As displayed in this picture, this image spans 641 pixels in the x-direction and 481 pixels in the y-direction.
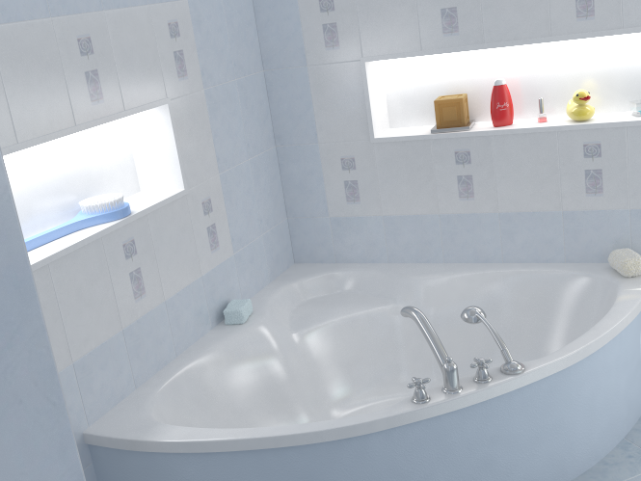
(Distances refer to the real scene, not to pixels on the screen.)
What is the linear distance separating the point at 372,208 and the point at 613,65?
1.13 m

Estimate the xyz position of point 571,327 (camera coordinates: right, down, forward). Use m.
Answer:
(0.98, 0.34, 3.34)

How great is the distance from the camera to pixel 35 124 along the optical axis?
246 cm

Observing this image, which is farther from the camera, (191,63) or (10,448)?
(191,63)

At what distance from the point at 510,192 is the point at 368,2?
3.12 feet

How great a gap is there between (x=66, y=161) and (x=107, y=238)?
1.06 ft

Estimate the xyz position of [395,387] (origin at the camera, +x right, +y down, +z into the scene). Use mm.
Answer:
(306, 600, 3466)

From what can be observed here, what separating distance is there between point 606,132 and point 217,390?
1740 mm

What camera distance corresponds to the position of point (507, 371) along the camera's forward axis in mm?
2583

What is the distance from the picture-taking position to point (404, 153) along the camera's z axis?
3.57 m

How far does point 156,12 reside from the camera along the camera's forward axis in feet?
9.87

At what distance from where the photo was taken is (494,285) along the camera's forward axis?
11.4 feet

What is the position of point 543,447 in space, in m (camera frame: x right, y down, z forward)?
(0.70, 0.65, 2.69)

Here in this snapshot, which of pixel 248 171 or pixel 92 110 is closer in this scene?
pixel 92 110

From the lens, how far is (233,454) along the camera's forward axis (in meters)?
2.47

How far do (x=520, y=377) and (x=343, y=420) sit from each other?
0.56 m

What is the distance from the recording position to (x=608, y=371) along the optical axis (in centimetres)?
283

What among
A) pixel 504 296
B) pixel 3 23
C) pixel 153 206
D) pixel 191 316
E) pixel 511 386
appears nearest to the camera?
pixel 3 23

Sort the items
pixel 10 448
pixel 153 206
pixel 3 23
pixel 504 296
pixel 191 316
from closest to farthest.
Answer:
pixel 10 448 → pixel 3 23 → pixel 153 206 → pixel 191 316 → pixel 504 296

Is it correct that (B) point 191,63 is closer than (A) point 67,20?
No

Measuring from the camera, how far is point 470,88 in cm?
357

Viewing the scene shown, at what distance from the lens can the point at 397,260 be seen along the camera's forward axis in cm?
374

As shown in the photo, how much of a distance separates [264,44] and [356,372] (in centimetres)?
144
